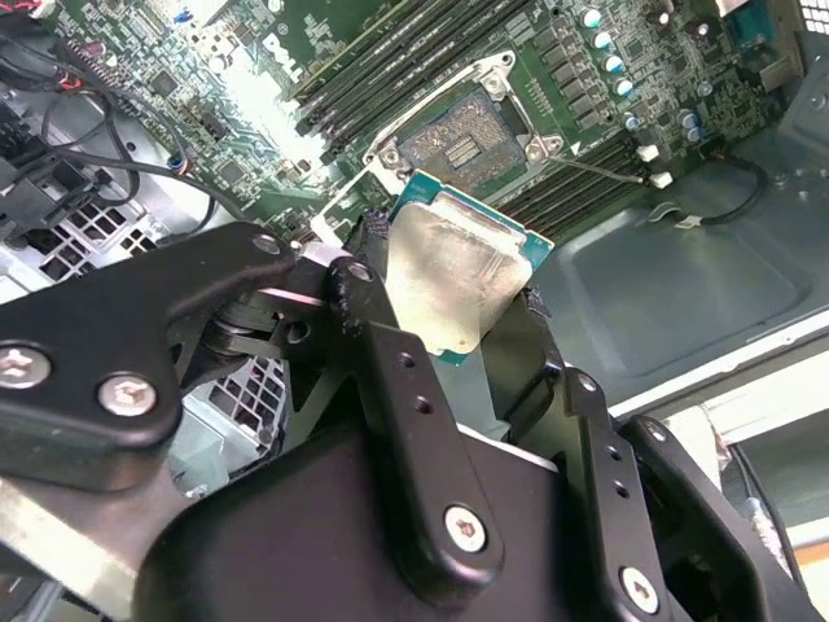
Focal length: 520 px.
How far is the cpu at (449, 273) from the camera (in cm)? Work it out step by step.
Physical size ≈ 4.0 cm
Endpoints: (387, 237), (506, 306)
Size in the image = √((506 - 387)² + (306 - 237)²) = 138 px
Depth = focal length × physical size / size in the image = 520 × 4.0 / 138 = 15.1 cm
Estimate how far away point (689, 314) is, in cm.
24.2
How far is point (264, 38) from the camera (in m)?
0.272
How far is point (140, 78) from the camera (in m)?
0.285
